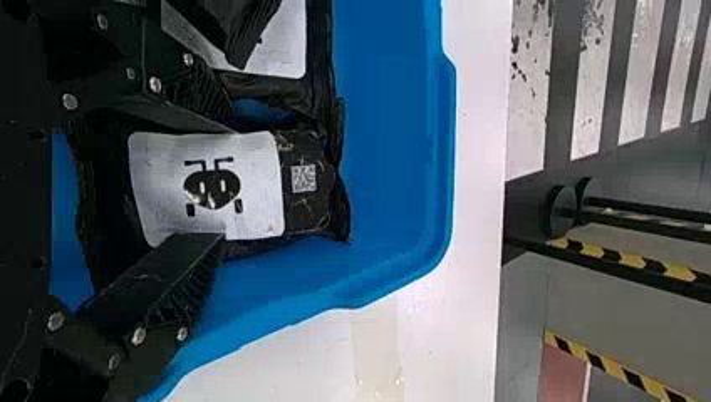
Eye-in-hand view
Question: Depth of the black packet at (208, 185) from the viewer? In mm, please. Just the number.
Answer: 168

Question: How much farther from the viewer is the spot at pixel (614, 159) than the spot at pixel (212, 349)? In mm, please. Just the number.
Answer: 2449

Question: How far from the camera would you say the spot at pixel (654, 324) is? In mm, please. Just the number.
Answer: 1828

